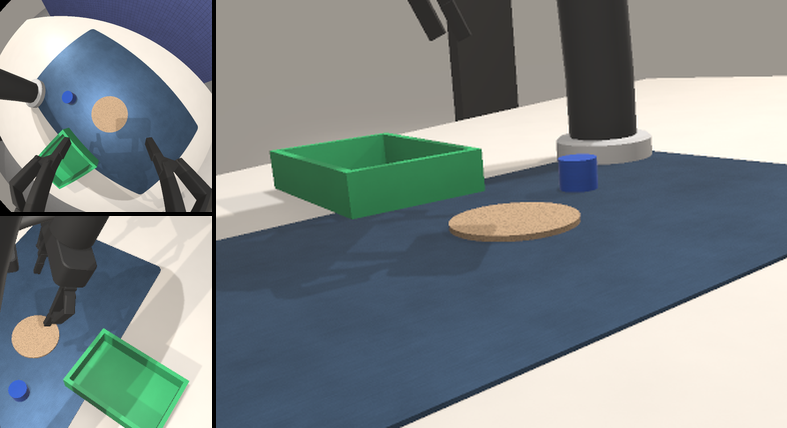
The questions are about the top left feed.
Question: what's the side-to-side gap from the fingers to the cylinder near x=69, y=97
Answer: Maybe 0.098 meters to the left.

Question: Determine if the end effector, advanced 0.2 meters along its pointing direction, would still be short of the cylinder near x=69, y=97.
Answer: Nope.

